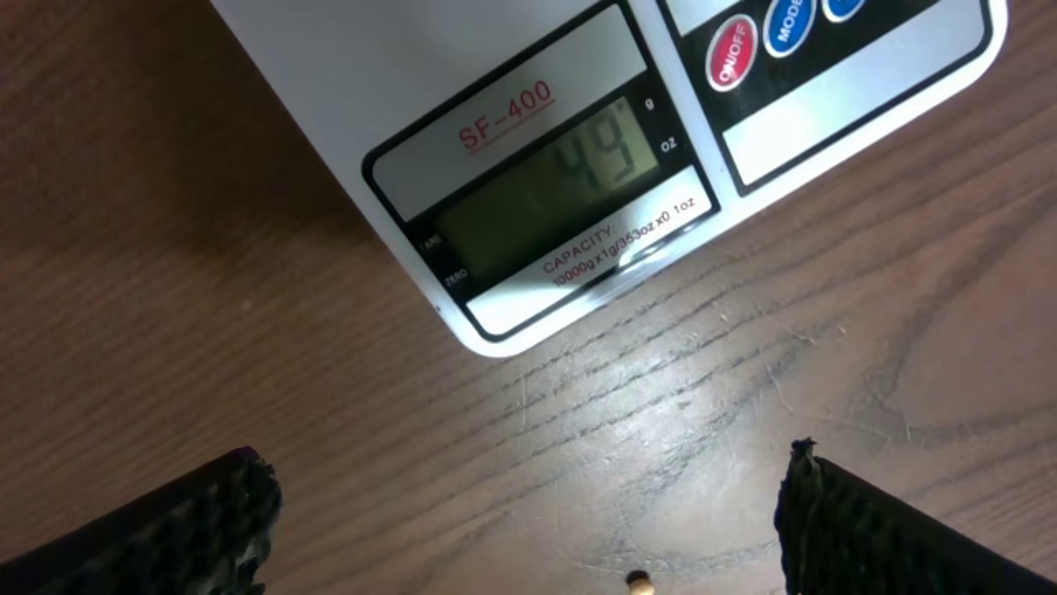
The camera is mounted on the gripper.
What's the distance between the display seen at (501, 223) and the white rounded-rectangular digital scale seen at (552, 138), in centimeters? A rough figure will do. -> 2 centimetres
how long the display in real life
Measure in centimeters. A rough figure will do. -> 5 centimetres
the display how wide
Measure in centimeters. A rough figure will do. -> 2 centimetres
Estimate how far from the lens the display is. Measure in centimeters. A rough figure will do. -> 13 centimetres
What's the range from the camera to the white rounded-rectangular digital scale, in centimeters? A rough figure will do. -> 12 centimetres
